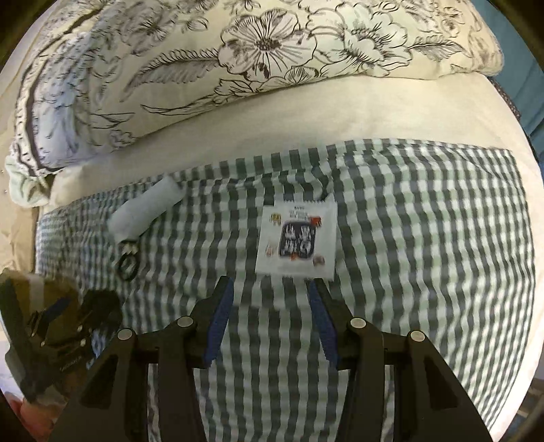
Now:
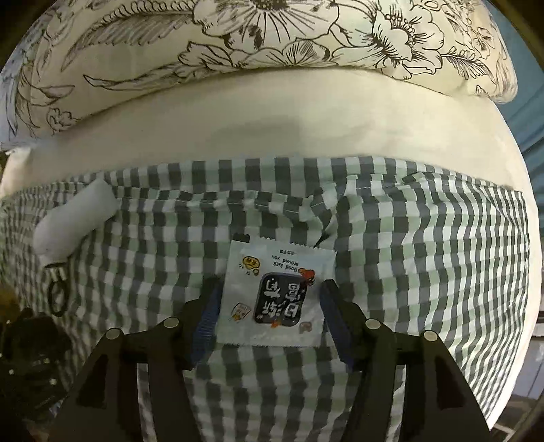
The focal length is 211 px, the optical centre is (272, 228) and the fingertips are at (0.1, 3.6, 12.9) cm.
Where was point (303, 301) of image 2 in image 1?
[314, 241]
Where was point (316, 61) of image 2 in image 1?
[310, 79]
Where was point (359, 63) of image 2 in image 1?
[344, 72]
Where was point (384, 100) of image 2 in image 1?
[367, 96]
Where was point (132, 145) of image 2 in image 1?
[189, 152]
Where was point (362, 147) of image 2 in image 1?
[350, 135]
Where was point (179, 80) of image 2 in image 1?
[216, 105]
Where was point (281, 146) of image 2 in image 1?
[292, 142]
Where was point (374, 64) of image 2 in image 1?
[356, 70]
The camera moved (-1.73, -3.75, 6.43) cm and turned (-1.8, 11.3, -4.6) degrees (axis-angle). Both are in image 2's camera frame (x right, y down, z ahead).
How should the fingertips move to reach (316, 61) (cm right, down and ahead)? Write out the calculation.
In image 1: (310, 79)
Lens distortion: too large to triangulate
Estimated depth ~ 13.6 cm
Right of the camera ~ 3.8 cm
Down from the camera ~ -14.4 cm
From the fingertips = (right, down, depth) - fingertips = (3.8, -14.4, 13.6) - (0.1, 3.6, 12.9) = (3.7, -18.0, 0.7) cm
Would closing now pinch that exact spot? no
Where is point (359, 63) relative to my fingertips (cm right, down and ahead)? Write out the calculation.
In image 1: (344, 72)
Lens distortion: significant, but it mostly cancels in the depth
With the camera's turn undone = (344, 72) rotated by (1.8, -11.3, 4.6) degrees = (313, 74)
Disparity in x = 313 - 359 = -46 px
Pixels from centre = 313 - 272 = 41 px
Depth = (focal length * move right - pixels from centre * move ahead) / disparity = (211 * (-1.73) - 41 * 6.43) / (-46) = (-365.03 - 263.63) / (-46) = -628.66 / (-46) = 13.7 cm
Right of the camera ~ 8.1 cm
Down from the camera ~ -15.3 cm
From the fingertips = (right, down, depth) - fingertips = (8.1, -15.3, 13.7) - (0.1, 3.6, 12.9) = (8.0, -18.9, 0.8) cm
Would closing now pinch that exact spot? no
